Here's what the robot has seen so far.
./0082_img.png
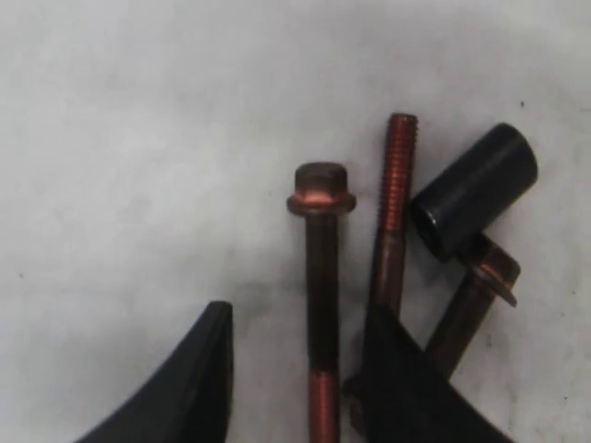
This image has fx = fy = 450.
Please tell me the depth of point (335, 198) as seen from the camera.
110mm.
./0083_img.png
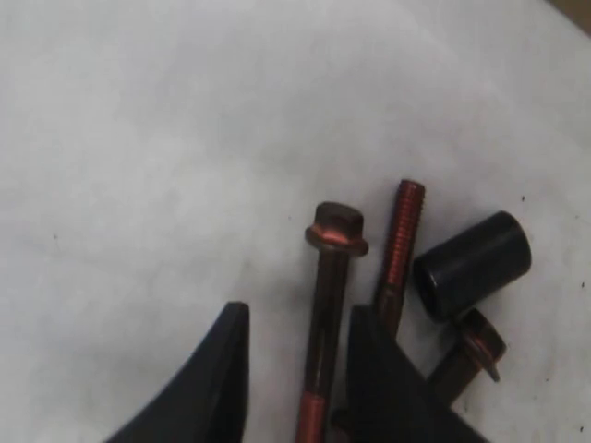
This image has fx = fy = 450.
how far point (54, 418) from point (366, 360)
100mm.
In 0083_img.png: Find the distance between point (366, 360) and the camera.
96mm.
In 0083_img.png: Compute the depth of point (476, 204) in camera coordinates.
138mm.
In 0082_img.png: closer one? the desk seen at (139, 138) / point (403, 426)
Point (403, 426).
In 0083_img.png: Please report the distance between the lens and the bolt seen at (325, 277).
128mm.
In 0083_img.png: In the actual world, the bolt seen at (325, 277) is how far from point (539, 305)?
70mm.
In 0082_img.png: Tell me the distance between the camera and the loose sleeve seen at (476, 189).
112mm.
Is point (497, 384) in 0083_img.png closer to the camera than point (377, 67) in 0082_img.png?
Nope.
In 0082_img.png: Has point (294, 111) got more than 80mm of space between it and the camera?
Yep.
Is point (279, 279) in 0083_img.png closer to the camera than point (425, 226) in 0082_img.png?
Nope.
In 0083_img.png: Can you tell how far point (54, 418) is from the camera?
136mm.
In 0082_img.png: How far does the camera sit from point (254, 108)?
119mm.
